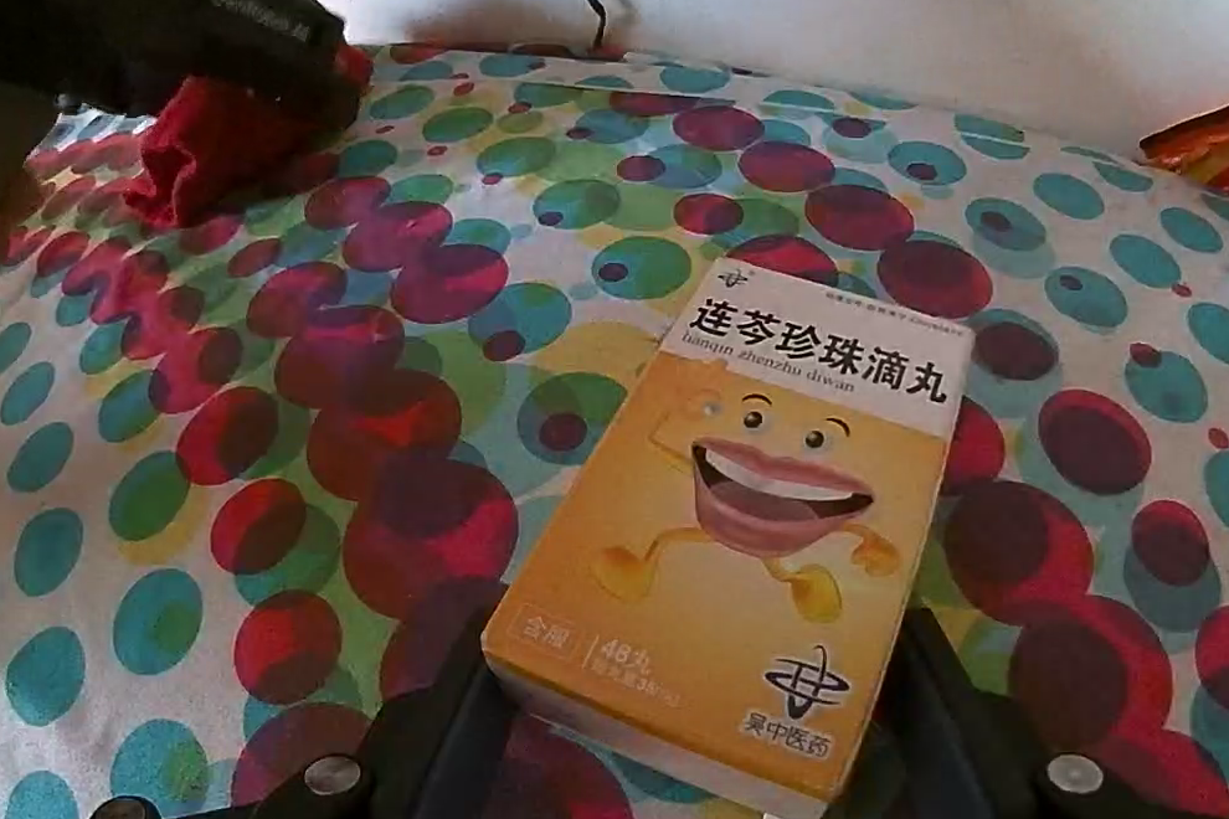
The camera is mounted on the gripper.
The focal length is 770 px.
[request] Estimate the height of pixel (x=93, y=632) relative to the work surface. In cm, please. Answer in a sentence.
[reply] Relative to the work surface, the height of pixel (x=93, y=632) is 0 cm.
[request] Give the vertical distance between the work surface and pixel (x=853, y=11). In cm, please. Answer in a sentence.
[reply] Measured up from the work surface, pixel (x=853, y=11) is at 3 cm.
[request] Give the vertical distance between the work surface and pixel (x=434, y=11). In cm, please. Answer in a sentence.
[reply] Relative to the work surface, the height of pixel (x=434, y=11) is 2 cm.
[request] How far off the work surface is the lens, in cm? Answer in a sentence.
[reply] The lens's height over the work surface is 12 cm.
